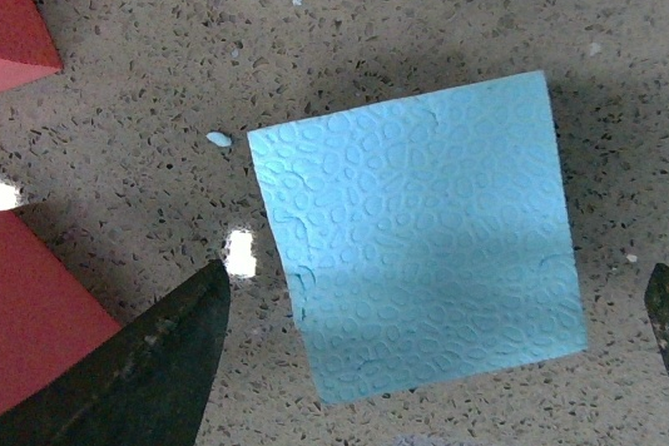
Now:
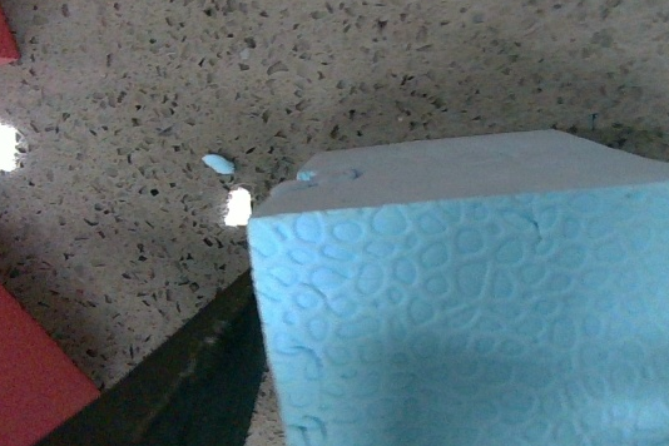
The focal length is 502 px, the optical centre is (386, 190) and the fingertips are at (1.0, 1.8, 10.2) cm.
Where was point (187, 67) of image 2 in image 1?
[191, 66]
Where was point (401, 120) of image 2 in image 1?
[358, 95]
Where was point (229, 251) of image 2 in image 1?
[231, 209]
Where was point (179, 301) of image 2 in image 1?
[192, 254]
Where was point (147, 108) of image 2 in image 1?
[161, 100]
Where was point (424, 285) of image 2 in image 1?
[367, 164]
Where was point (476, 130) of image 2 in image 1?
[414, 94]
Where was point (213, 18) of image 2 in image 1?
[210, 27]
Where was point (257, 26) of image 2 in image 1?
[243, 32]
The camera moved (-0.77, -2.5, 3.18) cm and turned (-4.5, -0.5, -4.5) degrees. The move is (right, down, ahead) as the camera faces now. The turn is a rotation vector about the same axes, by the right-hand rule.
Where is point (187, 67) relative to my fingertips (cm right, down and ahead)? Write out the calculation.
Same point in image 1: (191, 66)
Lens distortion: small
With the camera's turn undone = (191, 66) rotated by (4.5, 0.5, 4.5) degrees = (203, 9)
Disparity in y = 9 - 67 = -58 px
Pixels from centre = 9 - 190 = -181 px
Depth = (focal length × move down - pixels from centre × move ahead) / disparity = (502 × (-2.5) - (-181) × 3.18) / (-58) = (-1255 - (-575.58)) / (-58) = -679.42 / (-58) = 11.7 cm
Right of the camera = (x - centre x) × depth / focal length = (187 - 386) × 11.7 / 502 = -4.6 cm
Down from the camera = (y - centre y) × depth / focal length = (67 - 190) × 11.7 / 502 = -2.9 cm
From the fingertips = (right, down, depth) - fingertips = (-4.6, -2.9, 11.7) - (1.0, 1.8, 10.2) = (-5.6, -4.7, 1.5) cm
Between the fingers? no
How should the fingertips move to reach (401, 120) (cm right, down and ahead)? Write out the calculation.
Same point in image 1: (358, 95)
Lens distortion: small
With the camera's turn undone = (358, 95) rotated by (4.5, 0.5, 4.5) degrees = (371, 52)
Disparity in y = 52 - 120 = -68 px
Pixels from centre = 52 - 190 = -138 px
Depth = (focal length × move down - pixels from centre × move ahead) / disparity = (502 × (-2.5) - (-138) × 3.18) / (-68) = (-1255 - (-438.84)) / (-68) = -816.16 / (-68) = 12.0 cm
Right of the camera = (x - centre x) × depth / focal length = (401 - 386) × 12.0 / 502 = 0.4 cm
Down from the camera = (y - centre y) × depth / focal length = (120 - 190) × 12.0 / 502 = -1.7 cm
From the fingertips = (right, down, depth) - fingertips = (0.4, -1.7, 12.0) - (1.0, 1.8, 10.2) = (-0.6, -3.5, 1.8) cm
Between the fingers? no
